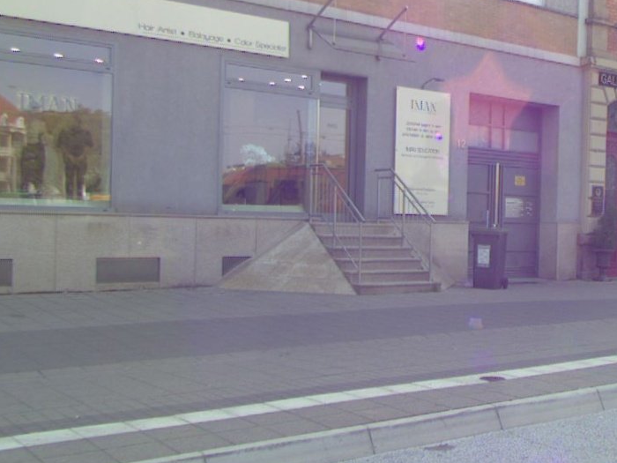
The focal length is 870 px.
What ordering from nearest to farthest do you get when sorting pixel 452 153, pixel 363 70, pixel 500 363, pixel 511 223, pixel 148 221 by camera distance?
pixel 500 363, pixel 148 221, pixel 363 70, pixel 452 153, pixel 511 223

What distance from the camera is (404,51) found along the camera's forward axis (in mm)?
15698

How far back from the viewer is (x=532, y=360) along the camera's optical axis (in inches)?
283

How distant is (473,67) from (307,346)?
9583 millimetres

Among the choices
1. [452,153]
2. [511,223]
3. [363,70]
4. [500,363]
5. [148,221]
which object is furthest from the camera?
[511,223]

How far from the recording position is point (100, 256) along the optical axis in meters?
13.1

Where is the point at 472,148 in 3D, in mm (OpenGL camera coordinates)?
(3290, 1597, -17279)

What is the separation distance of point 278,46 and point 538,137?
6629 mm

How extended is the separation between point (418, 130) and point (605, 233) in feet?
16.7

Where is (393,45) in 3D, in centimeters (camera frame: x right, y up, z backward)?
(154, 320, -1557)

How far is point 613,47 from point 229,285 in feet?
33.3

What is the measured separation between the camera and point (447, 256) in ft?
53.3

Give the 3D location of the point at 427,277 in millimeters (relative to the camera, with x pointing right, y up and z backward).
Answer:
(1944, -719, -14093)

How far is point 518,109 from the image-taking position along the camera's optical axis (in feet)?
58.7

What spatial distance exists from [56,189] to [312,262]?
163 inches

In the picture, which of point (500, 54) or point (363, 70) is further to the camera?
point (500, 54)

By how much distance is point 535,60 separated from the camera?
17.4 metres

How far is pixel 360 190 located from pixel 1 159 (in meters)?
6.59

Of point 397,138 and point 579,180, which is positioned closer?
point 397,138

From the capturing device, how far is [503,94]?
56.5ft

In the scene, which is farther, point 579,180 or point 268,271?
point 579,180

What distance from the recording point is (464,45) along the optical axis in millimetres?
16392

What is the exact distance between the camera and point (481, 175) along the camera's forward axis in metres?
17.4
